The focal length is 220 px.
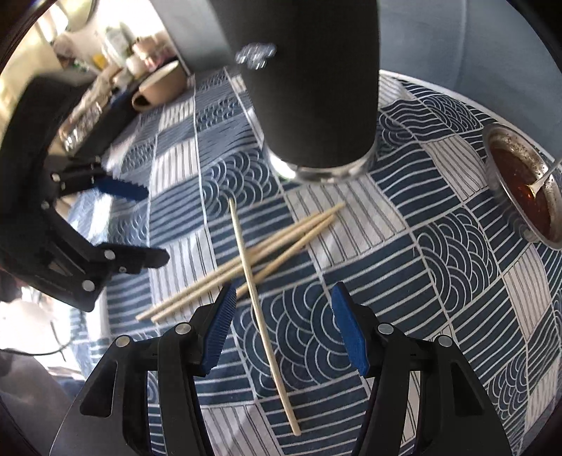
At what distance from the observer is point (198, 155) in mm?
230

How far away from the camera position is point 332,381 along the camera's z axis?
0.114 m

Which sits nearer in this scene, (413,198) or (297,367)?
(297,367)

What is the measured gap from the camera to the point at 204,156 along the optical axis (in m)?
0.226

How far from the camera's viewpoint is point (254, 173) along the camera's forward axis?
0.197m

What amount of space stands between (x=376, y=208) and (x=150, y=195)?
241mm

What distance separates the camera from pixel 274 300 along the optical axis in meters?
0.145

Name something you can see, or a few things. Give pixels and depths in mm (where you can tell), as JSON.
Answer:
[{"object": "spoon", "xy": [543, 177]}, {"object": "beige mug", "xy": [158, 88], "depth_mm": 291}]

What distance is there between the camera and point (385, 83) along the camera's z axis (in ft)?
0.729

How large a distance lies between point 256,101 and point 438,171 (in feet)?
0.553

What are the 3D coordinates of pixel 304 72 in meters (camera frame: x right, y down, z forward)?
(0.013, -0.088, 0.094)

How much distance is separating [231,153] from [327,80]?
0.143m

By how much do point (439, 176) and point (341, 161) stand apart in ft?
0.319

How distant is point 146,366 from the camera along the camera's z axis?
0.060m

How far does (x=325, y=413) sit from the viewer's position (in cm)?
10.4

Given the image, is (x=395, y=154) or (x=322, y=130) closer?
(x=322, y=130)

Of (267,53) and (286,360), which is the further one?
(286,360)

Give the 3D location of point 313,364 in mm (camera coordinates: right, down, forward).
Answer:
(21, 86, 121)
